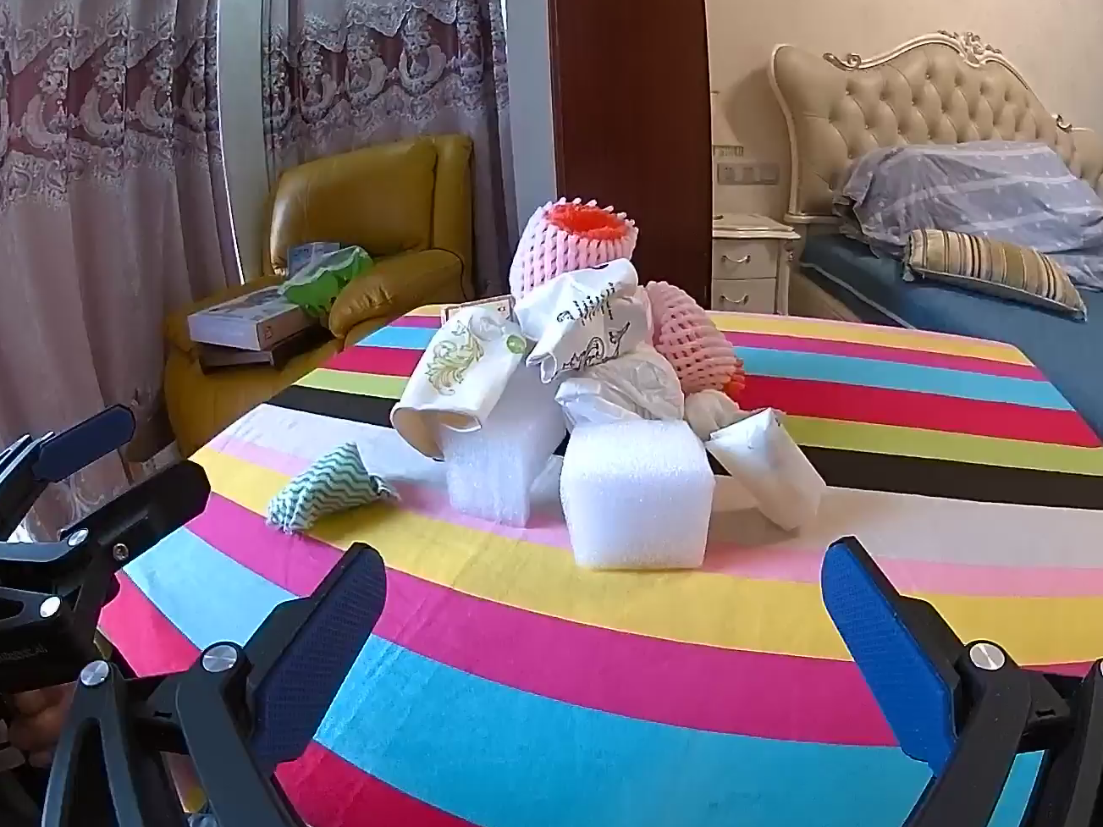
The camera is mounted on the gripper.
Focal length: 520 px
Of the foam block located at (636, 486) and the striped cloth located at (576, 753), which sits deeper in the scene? Farther: the foam block
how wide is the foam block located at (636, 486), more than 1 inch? Yes.
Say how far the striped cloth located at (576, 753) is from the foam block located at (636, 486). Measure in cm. Just about 12.0 centimetres.
